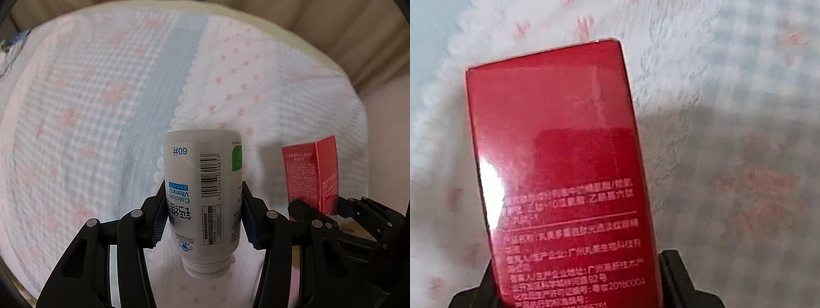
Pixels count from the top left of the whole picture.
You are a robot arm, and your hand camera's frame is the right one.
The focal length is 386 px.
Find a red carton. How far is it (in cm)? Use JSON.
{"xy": [573, 236], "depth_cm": 8.6}
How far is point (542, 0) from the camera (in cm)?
24.3
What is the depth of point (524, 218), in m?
0.087
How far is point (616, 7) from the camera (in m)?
0.229
